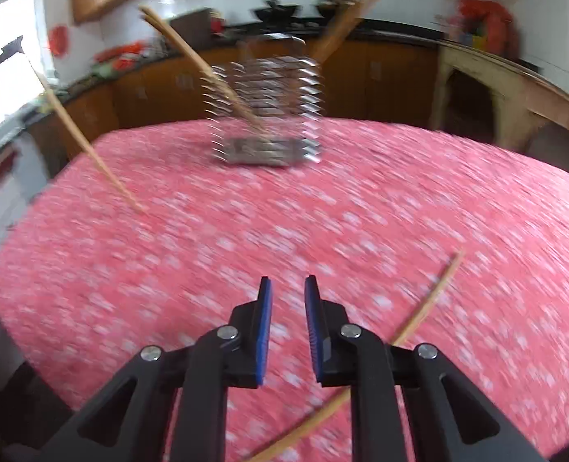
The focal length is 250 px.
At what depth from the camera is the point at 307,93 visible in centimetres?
25.9

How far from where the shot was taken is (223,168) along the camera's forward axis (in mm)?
318

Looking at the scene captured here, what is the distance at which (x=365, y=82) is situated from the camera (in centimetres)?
114.2

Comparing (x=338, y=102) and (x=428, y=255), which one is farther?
(x=338, y=102)

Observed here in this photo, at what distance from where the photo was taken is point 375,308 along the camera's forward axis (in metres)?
0.171

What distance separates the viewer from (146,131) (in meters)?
0.469

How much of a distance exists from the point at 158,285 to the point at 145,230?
81 millimetres

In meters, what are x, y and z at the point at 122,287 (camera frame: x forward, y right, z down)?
(0.197, -0.152, 0.054)

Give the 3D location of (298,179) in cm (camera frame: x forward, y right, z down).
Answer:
(28.7, 1.6, -6.0)

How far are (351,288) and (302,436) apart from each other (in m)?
0.115

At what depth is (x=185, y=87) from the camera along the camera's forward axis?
1.324 meters

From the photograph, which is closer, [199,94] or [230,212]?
[230,212]

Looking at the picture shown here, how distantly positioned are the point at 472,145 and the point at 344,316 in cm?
44.4

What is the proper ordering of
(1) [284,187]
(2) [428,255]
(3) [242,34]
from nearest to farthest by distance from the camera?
1. (2) [428,255]
2. (1) [284,187]
3. (3) [242,34]

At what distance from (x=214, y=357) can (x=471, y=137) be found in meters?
1.184

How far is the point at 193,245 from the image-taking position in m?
0.227

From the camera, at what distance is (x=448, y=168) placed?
289 millimetres

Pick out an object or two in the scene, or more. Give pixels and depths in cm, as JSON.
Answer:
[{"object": "loose chopstick", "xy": [426, 310], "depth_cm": 16.3}, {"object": "holder", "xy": [265, 104], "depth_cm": 27.7}]
